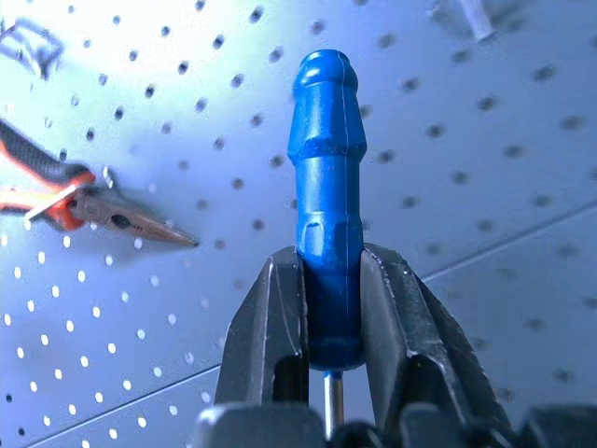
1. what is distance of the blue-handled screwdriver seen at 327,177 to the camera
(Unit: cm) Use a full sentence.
The blue-handled screwdriver seen at 327,177 has a depth from the camera of 9.6 centimetres.
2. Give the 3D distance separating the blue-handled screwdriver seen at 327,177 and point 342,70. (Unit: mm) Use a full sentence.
Measured in 3D, the distance from the blue-handled screwdriver seen at 327,177 to point 342,70 is 32 millimetres.
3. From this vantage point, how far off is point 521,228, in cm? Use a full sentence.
The camera is separated from point 521,228 by 17.2 centimetres.
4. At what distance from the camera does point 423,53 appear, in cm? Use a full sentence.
Point 423,53 sits 17.4 centimetres from the camera.
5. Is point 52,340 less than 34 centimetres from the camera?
yes
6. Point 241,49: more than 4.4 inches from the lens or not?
yes
